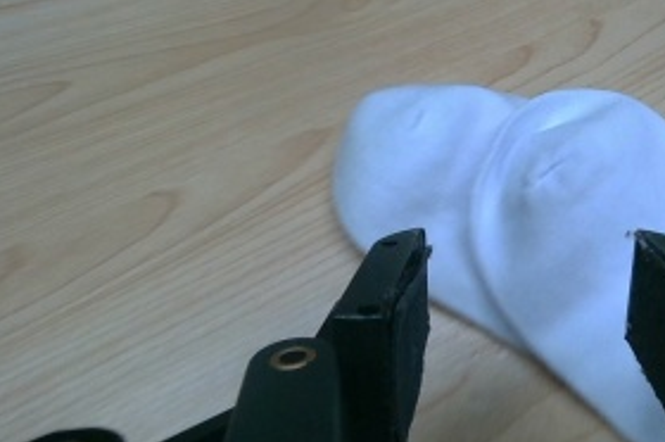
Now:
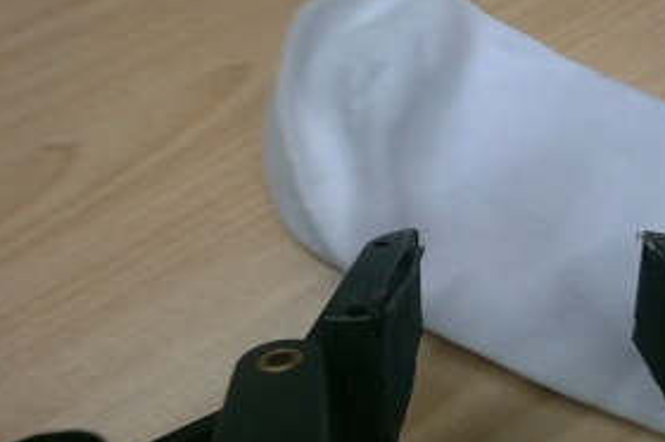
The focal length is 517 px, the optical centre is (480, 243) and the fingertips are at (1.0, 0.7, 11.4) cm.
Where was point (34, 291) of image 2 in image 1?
[140, 319]
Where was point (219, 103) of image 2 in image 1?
[302, 162]
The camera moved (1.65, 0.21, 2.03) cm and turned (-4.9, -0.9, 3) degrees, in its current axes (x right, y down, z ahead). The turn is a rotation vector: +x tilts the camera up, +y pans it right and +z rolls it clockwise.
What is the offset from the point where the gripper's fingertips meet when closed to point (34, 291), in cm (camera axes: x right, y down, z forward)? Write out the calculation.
In image 1: (140, 319)
Lens distortion: small
Corrected for the turn = (140, 319) rotated by (4.9, 0.9, -3) degrees = (158, 291)
Shift in x = 158 − 34 = 124 px
Pixels from centre = 158 − 480 = -322 px
Depth = (focal length × move right − pixels from centre × move ahead) / shift = (517 × 1.65 − (-322) × 2.03) / 124 = (853.05 − (-653.66)) / 124 = 1506.71 / 124 = 12.2 cm
Right of the camera = (x − centre x) × depth / focal length = (34 − 480) × 12.2 / 517 = -10.5 cm
Down from the camera = (y − centre y) × depth / focal length = (291 − 243) × 12.2 / 517 = 1.1 cm
Offset = (right, down, depth) − fingertips = (-10.5, 1.1, 12.2) − (1.0, 0.7, 11.4) = (-11.5, 0.4, 0.8) cm
Between the fingers? no
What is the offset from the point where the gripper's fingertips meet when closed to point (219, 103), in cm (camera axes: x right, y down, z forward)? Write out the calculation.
In image 1: (302, 162)
Lens distortion: small
Corrected for the turn = (302, 162) rotated by (4.9, 0.9, -3) degrees = (303, 126)
Shift in x = 303 − 219 = 84 px
Pixels from centre = 303 − 480 = -177 px
Depth = (focal length × move right − pixels from centre × move ahead) / shift = (517 × 1.65 − (-177) × 2.03) / 84 = (853.05 − (-359.31)) / 84 = 1212.36 / 84 = 14.4 cm
Right of the camera = (x − centre x) × depth / focal length = (219 − 480) × 14.4 / 517 = -7.3 cm
Down from the camera = (y − centre y) × depth / focal length = (103 − 243) × 14.4 / 517 = -3.9 cm
Offset = (right, down, depth) − fingertips = (-7.3, -3.9, 14.4) − (1.0, 0.7, 11.4) = (-8.3, -4.6, 3.0) cm
Between the fingers? no
